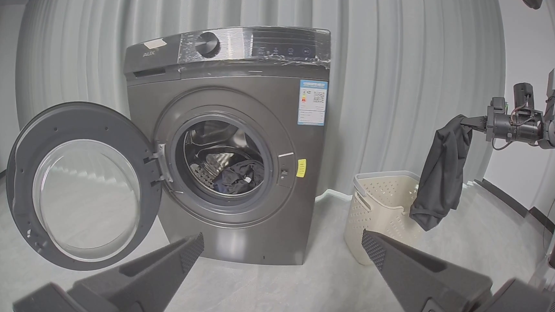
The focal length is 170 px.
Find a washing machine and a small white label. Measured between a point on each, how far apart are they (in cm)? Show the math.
Washing machine: pixel (218, 150), depth ≈ 78.5 cm
Small white label: pixel (312, 92), depth ≈ 39.2 cm
Offset across the image ≈ 40.2 cm
Depth offset = 78.5 - 39.2 = 39.3 cm
Distance = √(offset across the image² + depth offset²) = √(40.2² + 39.3²) = 56.2 cm
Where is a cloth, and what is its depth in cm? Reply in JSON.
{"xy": [239, 178], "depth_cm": 63.8}
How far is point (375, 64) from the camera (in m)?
0.816
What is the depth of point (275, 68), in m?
0.371
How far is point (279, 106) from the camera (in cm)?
40.7
